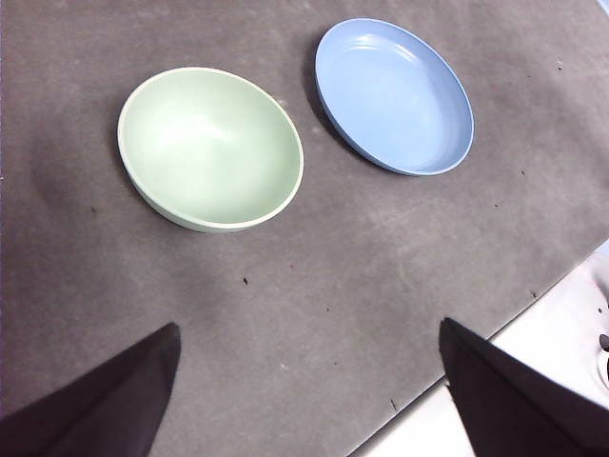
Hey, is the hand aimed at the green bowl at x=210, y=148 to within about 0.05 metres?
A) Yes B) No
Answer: B
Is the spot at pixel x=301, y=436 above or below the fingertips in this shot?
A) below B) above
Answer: A
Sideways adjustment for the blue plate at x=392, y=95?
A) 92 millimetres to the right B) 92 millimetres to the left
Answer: A
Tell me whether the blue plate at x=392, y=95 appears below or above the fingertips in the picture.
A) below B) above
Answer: B
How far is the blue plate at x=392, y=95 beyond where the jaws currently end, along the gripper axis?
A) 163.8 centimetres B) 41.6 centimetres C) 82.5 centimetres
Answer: B
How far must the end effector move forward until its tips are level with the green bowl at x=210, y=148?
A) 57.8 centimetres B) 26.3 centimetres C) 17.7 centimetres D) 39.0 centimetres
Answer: B
